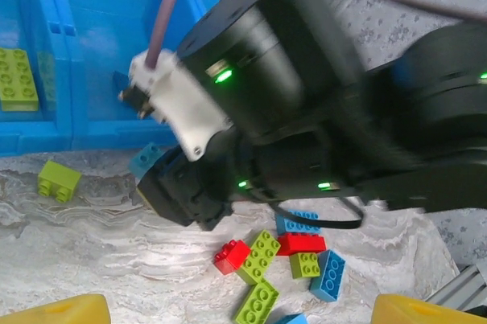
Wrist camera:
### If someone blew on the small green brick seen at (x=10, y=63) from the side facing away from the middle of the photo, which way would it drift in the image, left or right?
right

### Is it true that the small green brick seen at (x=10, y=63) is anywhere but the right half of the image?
yes

